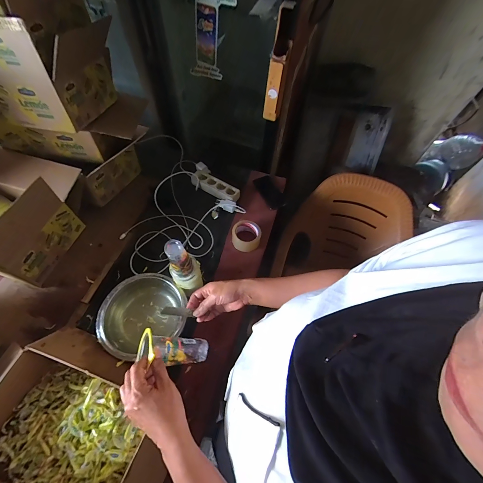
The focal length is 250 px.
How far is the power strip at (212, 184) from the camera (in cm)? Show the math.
Opposite edges: (192, 175), (238, 199)
Actual size parallel to the image plane: about 20.3 cm
Size in pixels = sqrt((238 - 192)^2 + (199 - 175)^2) = 52 px
Distance from the camera = focal length * actual size / size in pixels = 250 * 20.3 / 52 = 97.6 cm
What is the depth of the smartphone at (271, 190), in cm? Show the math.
Opposite edges: (260, 177), (279, 208)
Actual size parallel to the image plane: about 14.5 cm
Size in pixels = sqrt((279 - 260)^2 + (208 - 177)^2) = 36 px
Distance from the camera = focal length * actual size / size in pixels = 250 * 14.5 / 36 = 100.7 cm
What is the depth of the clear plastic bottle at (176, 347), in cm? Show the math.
Opposite edges: (138, 345), (206, 359)
Actual size parallel to the image plane: about 12.6 cm
Size in pixels = sqrt((206 - 138)^2 + (359 - 345)^2) = 69 px
Distance from the camera = focal length * actual size / size in pixels = 250 * 12.6 / 69 = 45.7 cm
